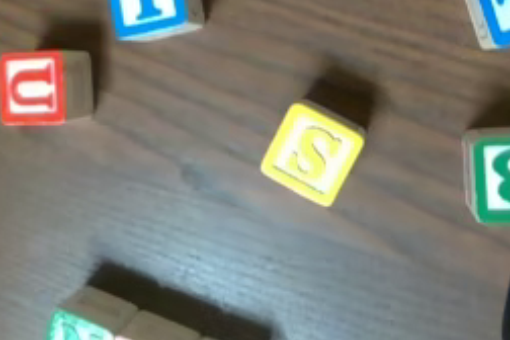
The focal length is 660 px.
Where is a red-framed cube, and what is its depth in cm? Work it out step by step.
Pixel: (45, 77)
Edge pixels: (45, 51), (45, 124)
Size in pixels = 124 - 51 = 73 px
True size ≈ 3.0 cm
Distance from the camera = focal length × true size / size in pixels = 660 × 3.0 / 73 = 27.1 cm
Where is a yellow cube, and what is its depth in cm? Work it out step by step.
Pixel: (314, 148)
Edge pixels: (293, 191), (332, 114)
Size in pixels = √((332 - 293)² + (191 - 114)²) = 86 px
True size ≈ 3.3 cm
Distance from the camera = focal length × true size / size in pixels = 660 × 3.3 / 86 = 25.3 cm
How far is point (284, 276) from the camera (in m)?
0.280
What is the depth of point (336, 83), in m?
0.270
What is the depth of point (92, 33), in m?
0.299
